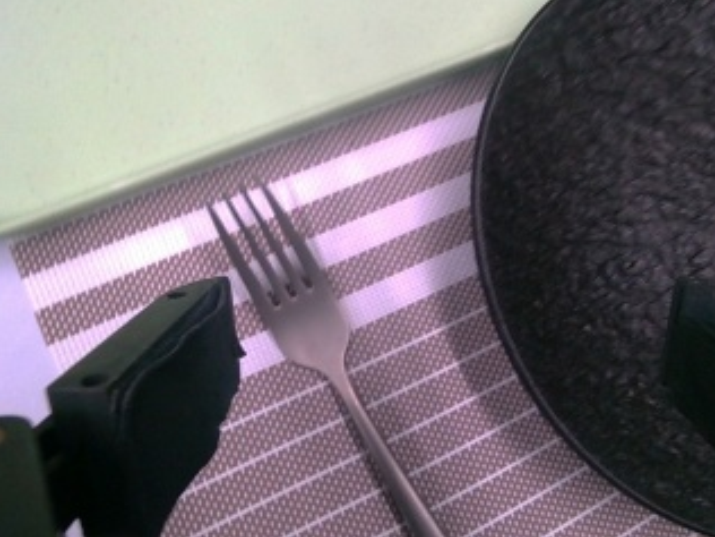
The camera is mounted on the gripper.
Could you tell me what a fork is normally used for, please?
It is normally used for picking up and eating food.
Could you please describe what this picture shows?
A metal fork lies on a striped placemat beside a dark, textured round dish, with black gripper fingers reaching in from the edges.
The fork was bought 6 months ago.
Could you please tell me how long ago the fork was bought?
6 months ago.
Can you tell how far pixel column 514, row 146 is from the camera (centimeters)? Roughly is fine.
15
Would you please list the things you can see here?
I can see a fork, a striped placemat, a round black dish, a pale flat surface and black gripper fingers.
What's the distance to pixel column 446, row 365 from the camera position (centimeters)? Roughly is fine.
16
